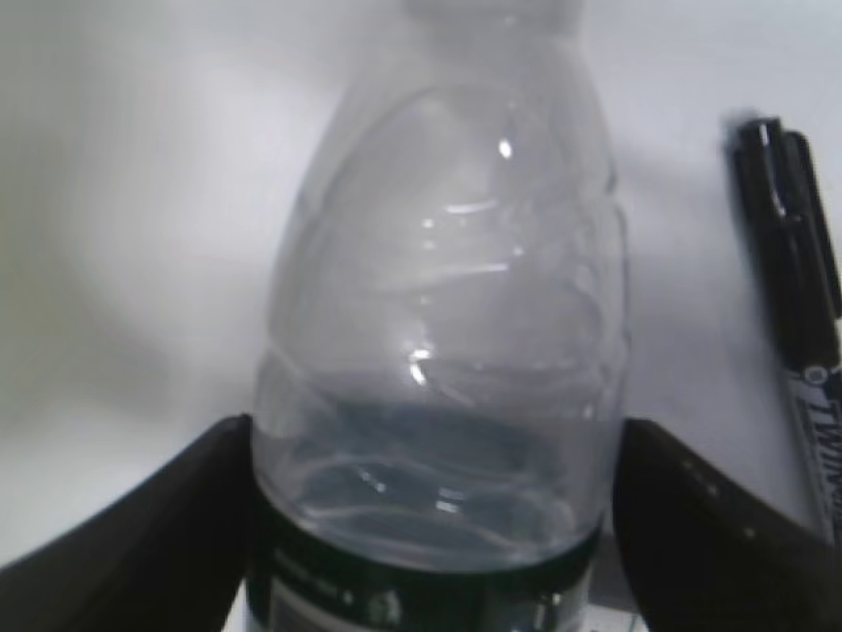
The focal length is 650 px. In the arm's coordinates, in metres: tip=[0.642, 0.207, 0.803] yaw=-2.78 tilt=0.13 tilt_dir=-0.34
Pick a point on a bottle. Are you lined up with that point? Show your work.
Bottle: pixel (437, 415)
Going straight down, the gripper lands at: (438, 469)
Error right in the picture ~ -0.002 m
Error up in the picture ~ 0.007 m
Picture right, in the arm's axes = (cos(yaw), sin(yaw)) = (cos(-2.78), sin(-2.78)) = (-0.935, -0.354)
Picture up, in the arm's axes = (-sin(yaw), cos(yaw)) = (0.354, -0.935)
Move = error right * picture right + error up * picture up = -0.002 * (-0.935, -0.354) + 0.007 * (0.354, -0.935) = (0.004, -0.006) m
Goal = tip + move = (0.642, 0.207) + (0.004, -0.006) = (0.646, 0.201) m
Distance to move = sqrt(0.004**2 + (-0.006)**2) = 0.007 m
Lined up (within 0.02 m)? 0.007 < 0.02, so yes
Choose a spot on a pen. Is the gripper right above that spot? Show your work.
Pen: pixel (772, 163)
Going straight down, the gripper lands at: (438, 469)
Error right in the picture ~ 0.058 m
Error up in the picture ~ 0.058 m
Picture right, in the arm's axes = (cos(yaw), sin(yaw)) = (cos(-2.78), sin(-2.78)) = (-0.935, -0.354)
Picture up, in the arm's axes = (-sin(yaw), cos(yaw)) = (0.354, -0.935)
Move = error right * picture right + error up * picture up = 0.058 * (-0.935, -0.354) + 0.058 * (0.354, -0.935) = (-0.034, -0.075) m
Goal = tip + move = (0.642, 0.207) + (-0.034, -0.075) = (0.608, 0.132) m
Distance to move = sqrt((-0.034)**2 + (-0.075)**2) = 0.082 m
Lined up (within 0.02 m)? 0.082 >= 0.02, so no
